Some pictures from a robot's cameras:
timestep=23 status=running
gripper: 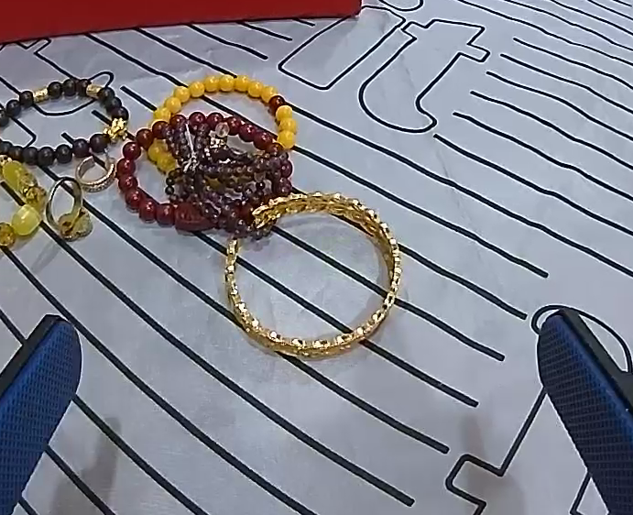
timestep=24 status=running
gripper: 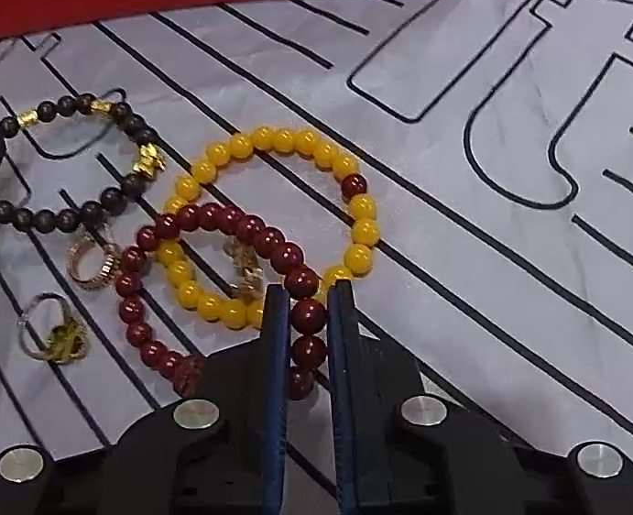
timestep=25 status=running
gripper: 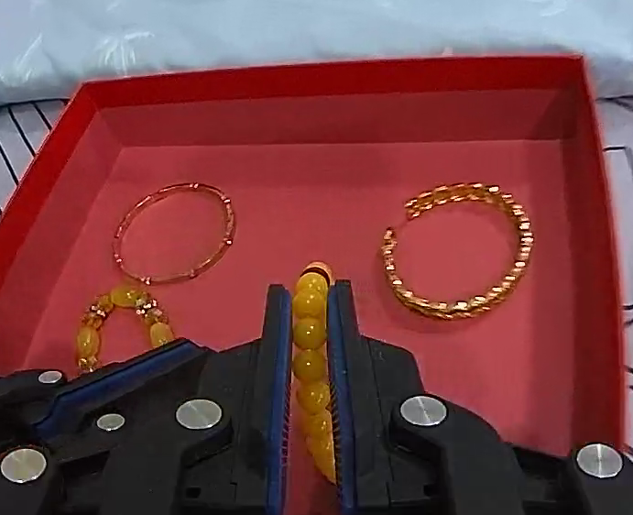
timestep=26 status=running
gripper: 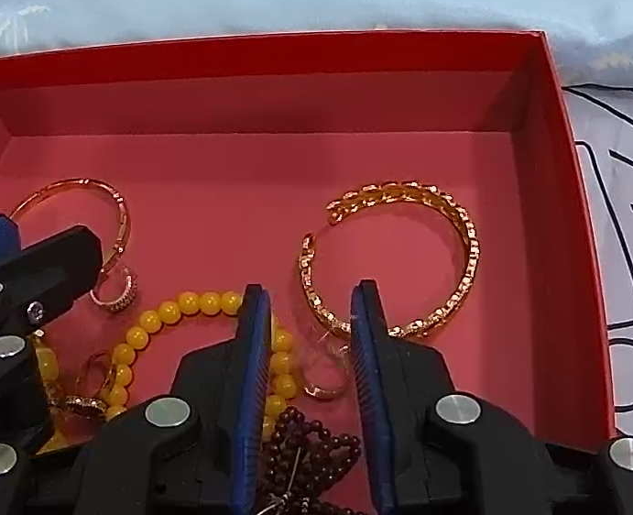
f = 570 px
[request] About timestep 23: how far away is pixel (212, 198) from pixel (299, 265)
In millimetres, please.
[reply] 39 mm
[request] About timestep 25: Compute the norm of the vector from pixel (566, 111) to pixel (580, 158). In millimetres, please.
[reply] 28 mm
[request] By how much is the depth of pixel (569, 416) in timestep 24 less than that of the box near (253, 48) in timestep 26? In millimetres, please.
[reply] 63 mm
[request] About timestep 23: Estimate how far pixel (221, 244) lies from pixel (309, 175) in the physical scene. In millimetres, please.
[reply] 45 mm
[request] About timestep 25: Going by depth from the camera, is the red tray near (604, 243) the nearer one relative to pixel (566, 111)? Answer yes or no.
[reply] yes
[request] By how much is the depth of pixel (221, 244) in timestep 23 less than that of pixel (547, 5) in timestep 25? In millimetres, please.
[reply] 31 mm
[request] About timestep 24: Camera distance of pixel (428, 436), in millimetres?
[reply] 74 mm
